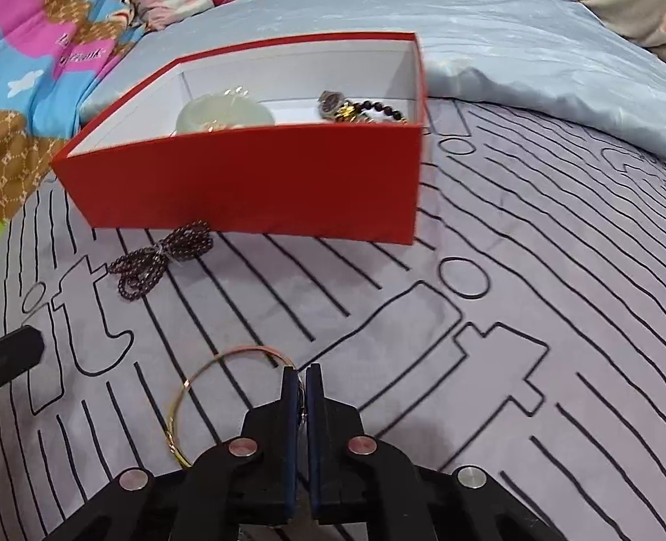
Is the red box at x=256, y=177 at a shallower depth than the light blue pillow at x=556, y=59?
yes
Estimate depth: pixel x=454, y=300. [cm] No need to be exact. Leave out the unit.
15
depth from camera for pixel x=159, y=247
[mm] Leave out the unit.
180
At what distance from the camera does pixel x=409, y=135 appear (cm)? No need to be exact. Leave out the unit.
13
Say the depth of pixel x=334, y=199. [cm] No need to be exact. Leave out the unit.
16
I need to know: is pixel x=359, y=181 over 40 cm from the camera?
no
